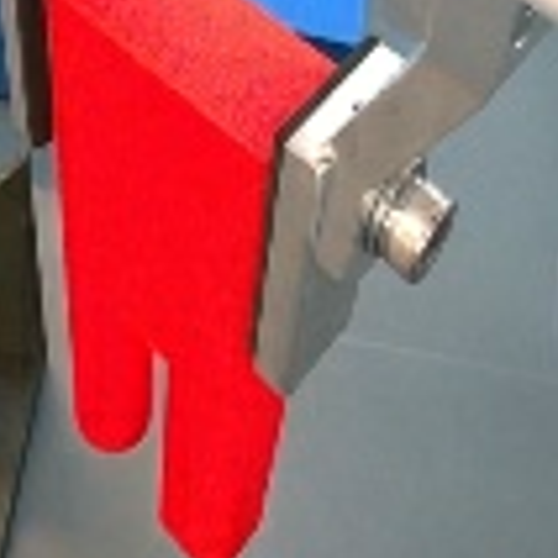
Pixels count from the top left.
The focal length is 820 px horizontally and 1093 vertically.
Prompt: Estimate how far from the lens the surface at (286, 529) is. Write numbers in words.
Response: Twenty-six centimetres

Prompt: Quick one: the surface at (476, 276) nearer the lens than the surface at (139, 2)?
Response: No

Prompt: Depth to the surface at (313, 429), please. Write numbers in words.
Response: Twenty-eight centimetres

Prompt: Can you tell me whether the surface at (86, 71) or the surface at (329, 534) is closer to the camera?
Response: The surface at (86, 71)

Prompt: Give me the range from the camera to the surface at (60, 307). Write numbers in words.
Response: Twenty-nine centimetres

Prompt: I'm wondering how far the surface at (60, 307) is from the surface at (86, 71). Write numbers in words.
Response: Seventeen centimetres

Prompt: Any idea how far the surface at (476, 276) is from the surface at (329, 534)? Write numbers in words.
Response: Ten centimetres

